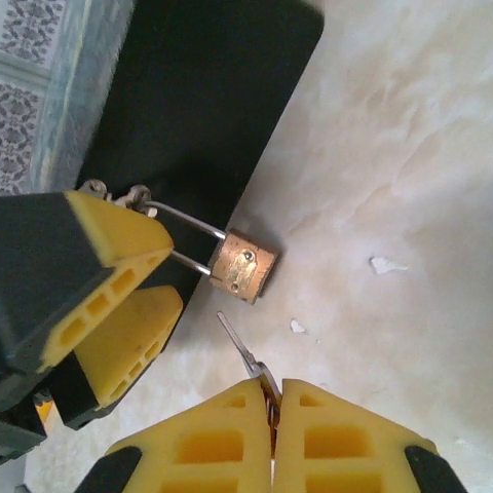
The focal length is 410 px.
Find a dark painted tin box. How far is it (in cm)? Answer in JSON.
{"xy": [215, 103], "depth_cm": 19.0}
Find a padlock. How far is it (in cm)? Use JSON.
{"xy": [245, 265], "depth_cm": 19.4}
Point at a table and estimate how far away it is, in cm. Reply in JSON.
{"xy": [451, 205], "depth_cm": 13.2}
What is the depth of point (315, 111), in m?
0.190
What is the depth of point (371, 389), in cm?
14.7
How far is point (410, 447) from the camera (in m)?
0.064
